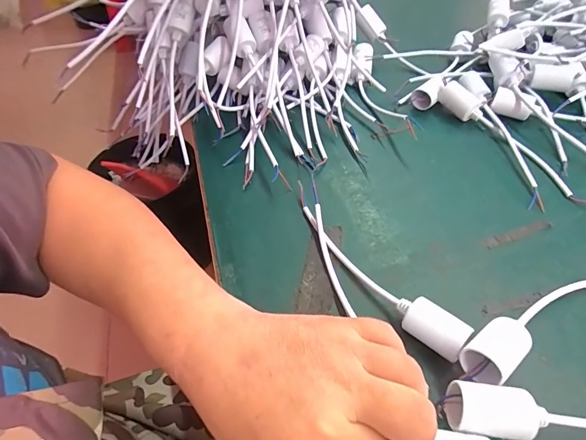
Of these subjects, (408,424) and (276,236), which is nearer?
(408,424)

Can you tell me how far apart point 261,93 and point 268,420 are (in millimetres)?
403

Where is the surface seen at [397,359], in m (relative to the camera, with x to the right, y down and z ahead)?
(0.055, 0.074, 0.204)

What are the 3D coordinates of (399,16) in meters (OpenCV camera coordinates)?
(0.298, -0.570, 1.081)

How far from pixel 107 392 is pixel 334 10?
54.4 cm

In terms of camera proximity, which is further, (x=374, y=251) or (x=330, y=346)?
(x=374, y=251)

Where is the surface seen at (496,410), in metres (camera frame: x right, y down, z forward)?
(0.118, 0.111, 0.224)

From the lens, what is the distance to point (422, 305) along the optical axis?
281mm

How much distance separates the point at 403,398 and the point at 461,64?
1.608 feet

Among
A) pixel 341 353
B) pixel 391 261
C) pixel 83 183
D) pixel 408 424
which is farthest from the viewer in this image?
pixel 391 261

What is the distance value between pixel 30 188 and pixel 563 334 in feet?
1.30

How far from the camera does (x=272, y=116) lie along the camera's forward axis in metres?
0.47

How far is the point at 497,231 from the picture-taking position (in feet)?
1.16

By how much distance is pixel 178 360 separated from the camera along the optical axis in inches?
8.24

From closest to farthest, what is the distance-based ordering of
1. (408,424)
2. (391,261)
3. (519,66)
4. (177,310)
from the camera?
(408,424), (177,310), (391,261), (519,66)

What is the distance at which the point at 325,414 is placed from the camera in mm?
177

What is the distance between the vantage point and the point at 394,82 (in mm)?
561

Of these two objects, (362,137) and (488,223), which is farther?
(362,137)

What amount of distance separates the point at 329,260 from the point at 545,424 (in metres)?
0.18

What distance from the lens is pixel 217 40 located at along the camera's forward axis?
1.562ft

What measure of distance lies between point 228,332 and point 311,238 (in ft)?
0.53

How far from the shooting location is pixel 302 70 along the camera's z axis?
493 mm

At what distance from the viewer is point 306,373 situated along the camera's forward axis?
18.9cm
